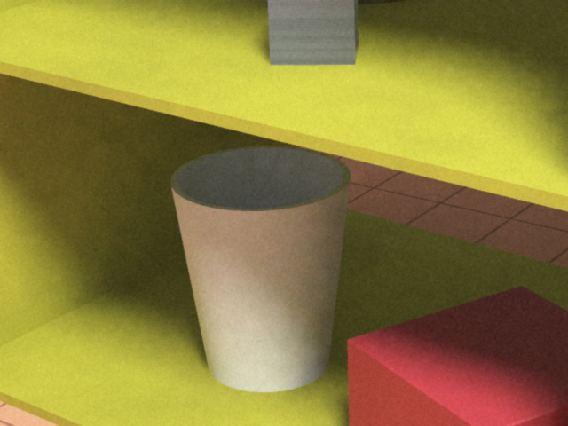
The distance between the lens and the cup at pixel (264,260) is 69 centimeters.
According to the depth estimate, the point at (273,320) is 70 centimeters from the camera.
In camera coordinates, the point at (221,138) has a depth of 87 centimeters.
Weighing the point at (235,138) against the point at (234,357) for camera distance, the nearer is the point at (234,357).
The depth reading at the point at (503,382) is 62 centimeters.
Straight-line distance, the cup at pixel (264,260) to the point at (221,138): 19 centimeters.
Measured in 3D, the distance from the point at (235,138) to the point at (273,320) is 20 centimeters.
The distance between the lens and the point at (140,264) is 84 centimeters.
